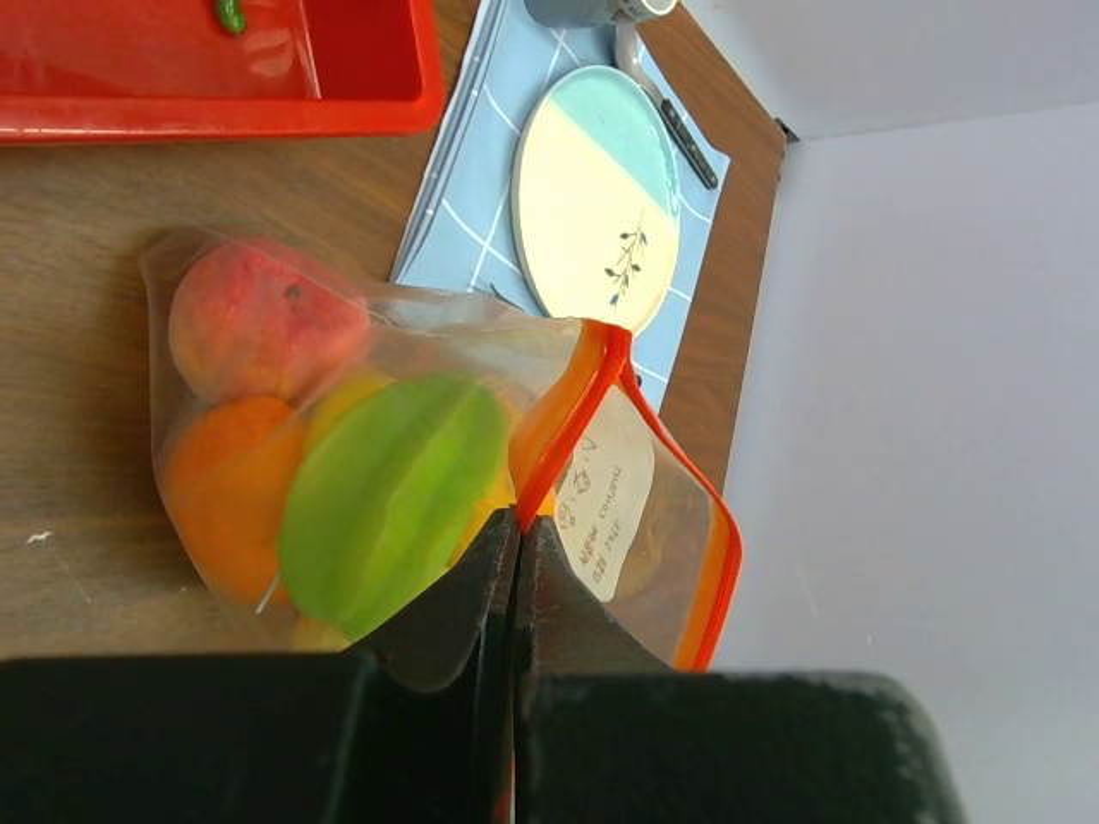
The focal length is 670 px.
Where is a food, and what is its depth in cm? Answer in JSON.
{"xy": [227, 476], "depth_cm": 22.8}
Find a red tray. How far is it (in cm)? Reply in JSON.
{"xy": [93, 69], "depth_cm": 26.6}
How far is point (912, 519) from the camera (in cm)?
70.2
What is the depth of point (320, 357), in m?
0.24
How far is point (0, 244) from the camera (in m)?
0.25
